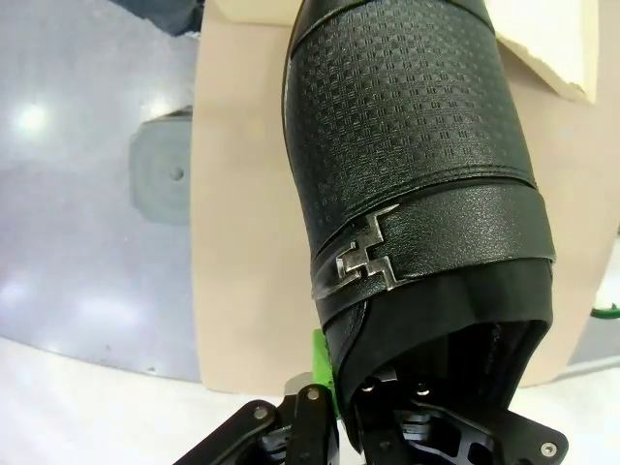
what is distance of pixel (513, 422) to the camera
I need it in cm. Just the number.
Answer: 7.7
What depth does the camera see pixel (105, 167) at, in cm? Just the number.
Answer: 114.9
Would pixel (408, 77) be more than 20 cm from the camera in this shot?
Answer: No.
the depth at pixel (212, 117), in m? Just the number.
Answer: 0.321
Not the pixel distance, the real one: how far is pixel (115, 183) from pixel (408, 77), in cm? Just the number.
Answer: 135.8
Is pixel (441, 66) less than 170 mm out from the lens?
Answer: Yes.
